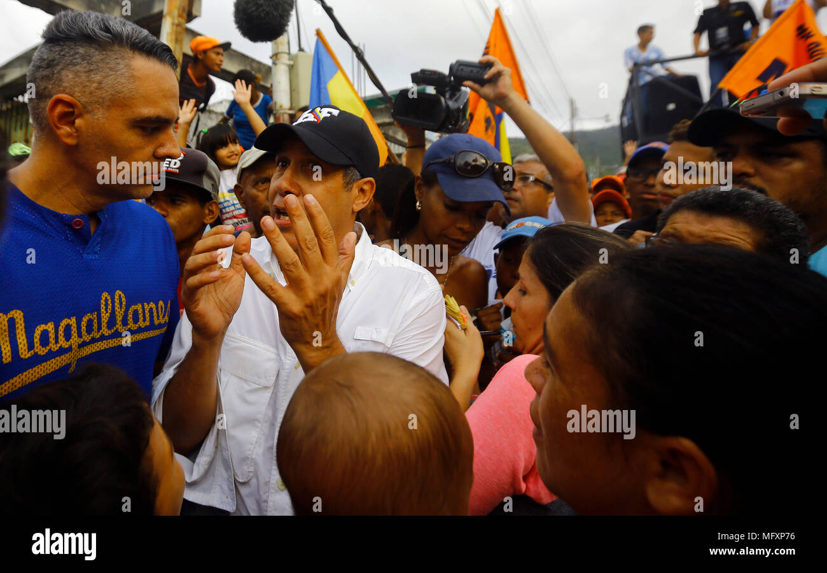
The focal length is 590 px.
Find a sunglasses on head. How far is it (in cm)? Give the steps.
Location: (479, 167)
Edge pixels: (429, 162), (513, 176)
Apparent size = sqrt((513 - 429)**2 + (176 - 162)**2) = 85 px
Physical size ~ 22.7 cm
Distance from the camera = focal length * physical size / apparent size = 590 * 22.7 / 85 = 157.6 cm
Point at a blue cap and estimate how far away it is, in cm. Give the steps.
Location: (460, 181)
Edge pixels: (434, 142), (510, 212)
Apparent size = sqrt((510 - 434)**2 + (212 - 142)**2) = 103 px
Physical size ~ 27.5 cm
Distance from the camera = focal length * physical size / apparent size = 590 * 27.5 / 103 = 157.5 cm
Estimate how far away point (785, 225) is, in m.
1.00
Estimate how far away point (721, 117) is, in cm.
130.2
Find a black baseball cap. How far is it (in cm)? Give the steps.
Location: (328, 137)
Edge pixels: (267, 127), (378, 149)
Apparent size = sqrt((378 - 267)**2 + (149 - 127)**2) = 113 px
Physical size ~ 21.7 cm
Distance from the camera = focal length * physical size / apparent size = 590 * 21.7 / 113 = 113.3 cm
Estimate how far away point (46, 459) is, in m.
0.61
